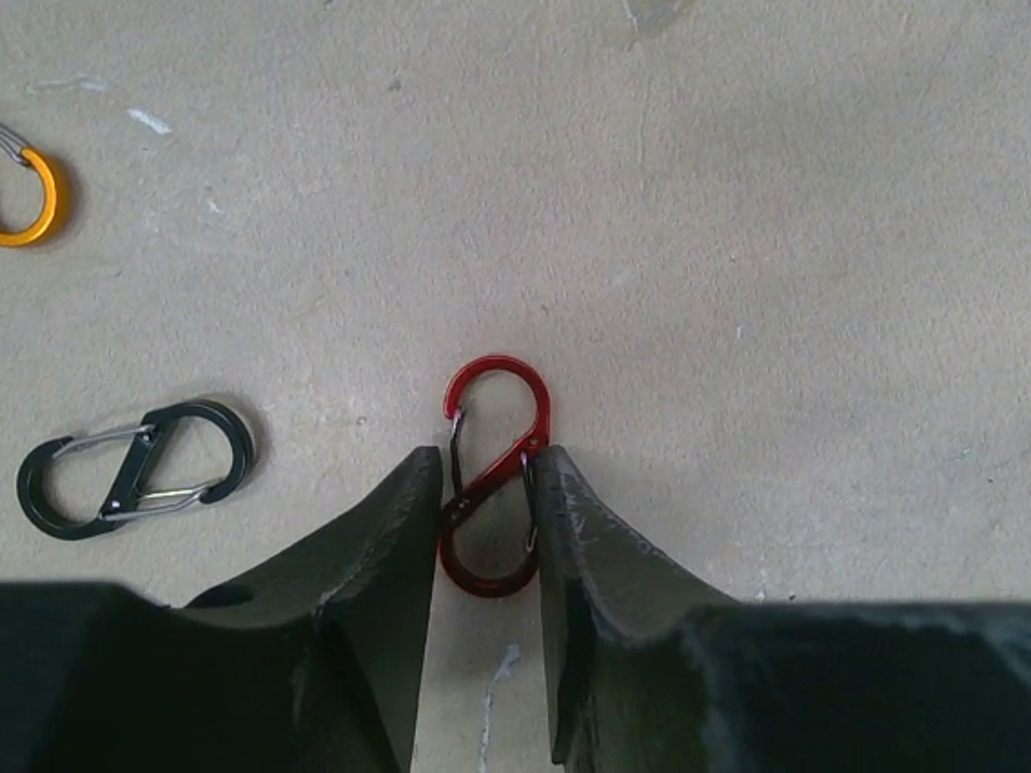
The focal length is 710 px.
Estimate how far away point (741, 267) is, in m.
0.150
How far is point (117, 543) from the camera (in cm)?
15.3
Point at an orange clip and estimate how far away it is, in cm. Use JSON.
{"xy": [2, 191], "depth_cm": 15.0}
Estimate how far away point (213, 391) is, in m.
0.152
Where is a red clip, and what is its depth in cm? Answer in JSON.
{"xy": [485, 487], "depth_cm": 15.1}
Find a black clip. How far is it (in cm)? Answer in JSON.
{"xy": [133, 470], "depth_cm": 14.6}
